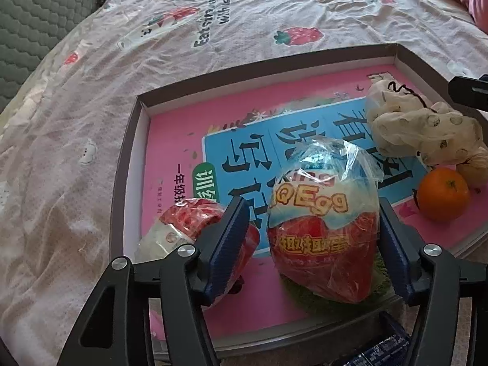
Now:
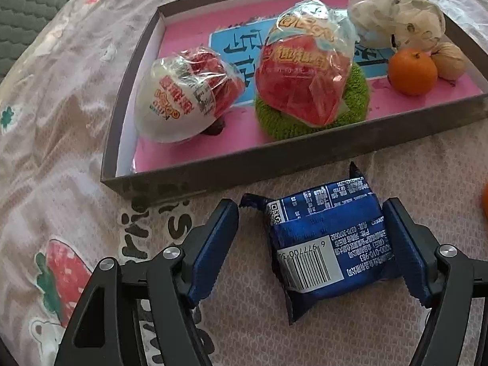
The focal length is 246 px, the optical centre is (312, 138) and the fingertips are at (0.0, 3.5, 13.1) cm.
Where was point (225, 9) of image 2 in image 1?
[217, 97]
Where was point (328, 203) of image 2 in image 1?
out of view
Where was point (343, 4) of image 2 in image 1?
[351, 89]
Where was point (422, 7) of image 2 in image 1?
[459, 122]
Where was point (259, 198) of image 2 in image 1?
out of view
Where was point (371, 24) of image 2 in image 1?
[397, 141]
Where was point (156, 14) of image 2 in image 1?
[137, 106]
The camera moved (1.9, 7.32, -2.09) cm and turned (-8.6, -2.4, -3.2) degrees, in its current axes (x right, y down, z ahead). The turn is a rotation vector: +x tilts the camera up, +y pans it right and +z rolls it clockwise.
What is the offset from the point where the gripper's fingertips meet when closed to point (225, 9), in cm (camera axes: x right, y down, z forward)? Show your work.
Match in image 1: (217, 97)
Lens distortion: too large to triangulate
Depth by eye ~ 25.1 cm
Right of the camera ~ -10.3 cm
Down from the camera ~ -15.3 cm
Offset = (right, down, depth) - fingertips = (-10.3, -15.3, 25.1) - (0.0, 3.5, 13.1) = (-10.3, -18.8, 12.0) cm
Between the fingers? no
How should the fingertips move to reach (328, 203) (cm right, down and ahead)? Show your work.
Match in image 1: out of view, so can't triangulate
Depth by eye ~ 11.0 cm
Right of the camera = (x - centre x) * depth / focal length = (328 - 312) * 11.0 / 246 = 0.7 cm
Down from the camera = (y - centre y) * depth / focal length = (203 - 138) * 11.0 / 246 = 2.9 cm
Offset = (right, down, depth) - fingertips = (0.7, 2.9, 11.0) - (0.0, 3.5, 13.1) = (0.7, -0.6, -2.1) cm
Between the fingers? maybe
